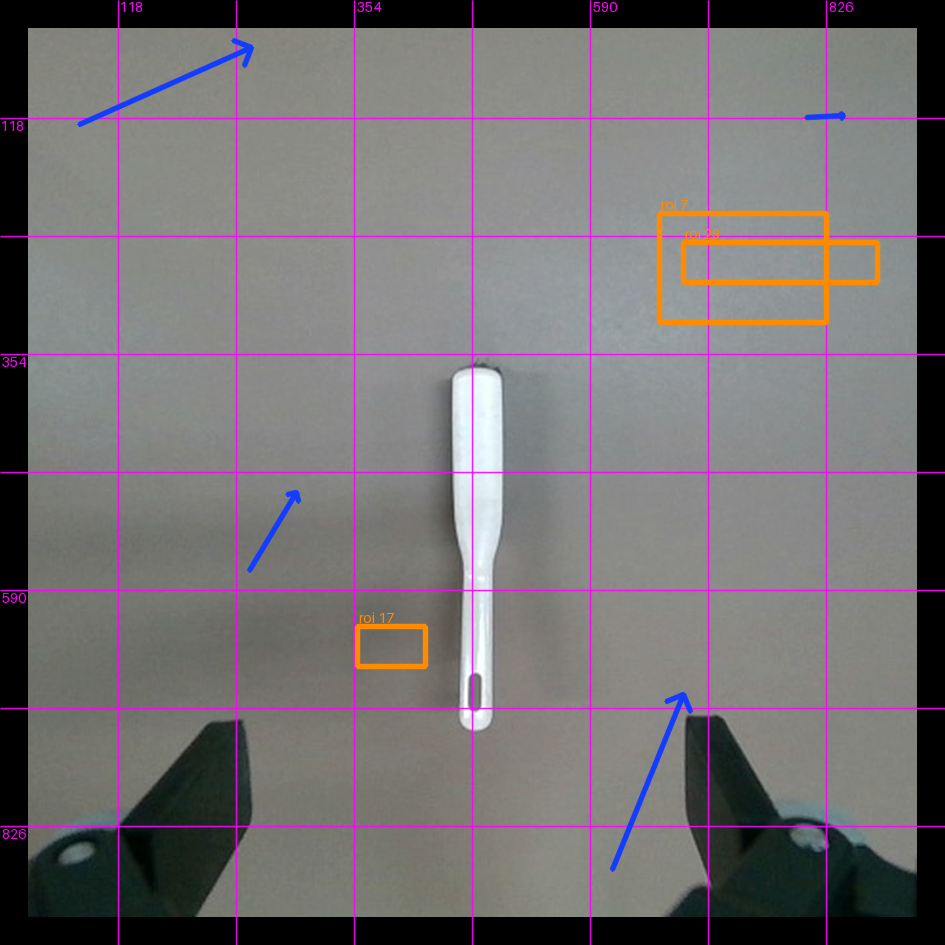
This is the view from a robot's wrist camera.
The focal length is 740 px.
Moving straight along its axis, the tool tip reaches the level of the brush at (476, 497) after 17 inches.
